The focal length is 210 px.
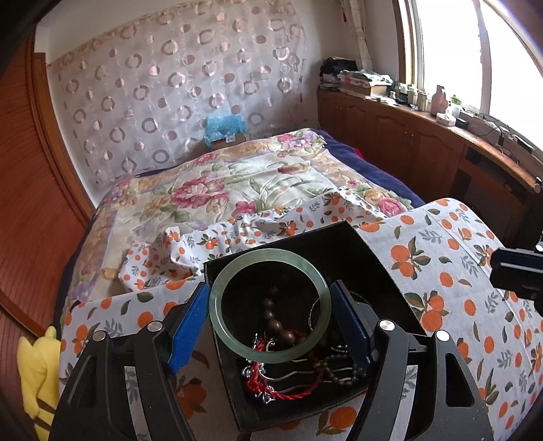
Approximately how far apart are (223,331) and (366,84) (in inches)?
67.66

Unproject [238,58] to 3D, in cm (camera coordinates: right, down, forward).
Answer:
(-28.4, -147.6, 132.5)

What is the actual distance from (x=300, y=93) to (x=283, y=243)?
204.1cm

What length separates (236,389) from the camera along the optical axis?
103 mm

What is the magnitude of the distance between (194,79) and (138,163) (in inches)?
35.93

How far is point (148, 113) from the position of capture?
53.10 inches

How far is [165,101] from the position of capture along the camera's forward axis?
1.346 meters

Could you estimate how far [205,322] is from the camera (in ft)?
0.583

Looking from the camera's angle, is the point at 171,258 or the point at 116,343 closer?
the point at 116,343

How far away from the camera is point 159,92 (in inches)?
50.25

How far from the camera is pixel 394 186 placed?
2.554 ft

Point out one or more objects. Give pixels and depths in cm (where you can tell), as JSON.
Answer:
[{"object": "open black jewelry box", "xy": [345, 257], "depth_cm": 17.8}, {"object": "pale green jade bangle", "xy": [221, 285]}, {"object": "red cord", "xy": [299, 396]}, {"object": "yellow plush toy", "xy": [36, 370]}]

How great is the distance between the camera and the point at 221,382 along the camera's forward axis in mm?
137

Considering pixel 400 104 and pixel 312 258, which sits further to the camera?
pixel 400 104

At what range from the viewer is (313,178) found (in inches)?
34.17

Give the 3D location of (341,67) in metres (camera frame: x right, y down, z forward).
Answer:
(0.643, -1.484, 1.382)

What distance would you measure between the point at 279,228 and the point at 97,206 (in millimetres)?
2075

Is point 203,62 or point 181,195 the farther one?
point 203,62
